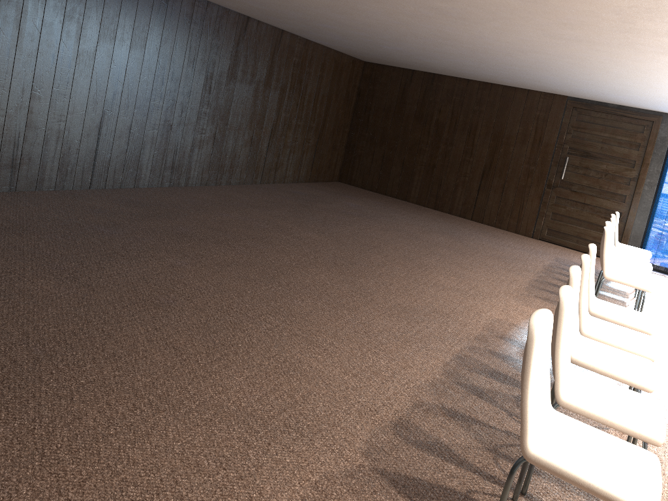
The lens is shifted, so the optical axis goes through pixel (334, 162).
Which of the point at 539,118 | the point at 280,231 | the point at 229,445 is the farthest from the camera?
the point at 539,118

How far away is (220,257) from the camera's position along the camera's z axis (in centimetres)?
501

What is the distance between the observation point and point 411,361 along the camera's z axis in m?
3.72

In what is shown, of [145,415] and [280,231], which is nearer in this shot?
[145,415]

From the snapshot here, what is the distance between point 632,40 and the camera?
4307 millimetres

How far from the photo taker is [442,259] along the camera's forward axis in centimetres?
673

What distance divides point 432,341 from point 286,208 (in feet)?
12.9

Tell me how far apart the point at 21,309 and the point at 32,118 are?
297cm

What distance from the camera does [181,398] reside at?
2722mm

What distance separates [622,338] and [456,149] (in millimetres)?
6884

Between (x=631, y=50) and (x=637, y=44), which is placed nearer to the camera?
(x=637, y=44)

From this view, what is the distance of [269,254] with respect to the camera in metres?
5.44

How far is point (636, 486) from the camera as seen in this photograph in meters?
1.96

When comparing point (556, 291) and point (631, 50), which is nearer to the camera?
point (631, 50)

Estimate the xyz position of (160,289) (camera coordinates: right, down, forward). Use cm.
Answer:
(-122, 89, 400)

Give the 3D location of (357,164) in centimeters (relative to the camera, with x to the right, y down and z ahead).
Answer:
(46, 4, 1136)

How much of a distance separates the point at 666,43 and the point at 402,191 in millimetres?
6942

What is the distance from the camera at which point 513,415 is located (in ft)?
10.7

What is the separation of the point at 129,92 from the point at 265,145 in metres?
2.87

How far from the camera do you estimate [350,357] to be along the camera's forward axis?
3577 millimetres

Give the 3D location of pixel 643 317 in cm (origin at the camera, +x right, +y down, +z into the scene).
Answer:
(229, 115, 423)

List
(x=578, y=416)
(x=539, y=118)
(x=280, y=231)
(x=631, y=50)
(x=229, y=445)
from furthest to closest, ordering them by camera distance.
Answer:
(x=539, y=118) > (x=280, y=231) > (x=631, y=50) > (x=578, y=416) > (x=229, y=445)

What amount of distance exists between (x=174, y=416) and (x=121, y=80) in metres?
4.72
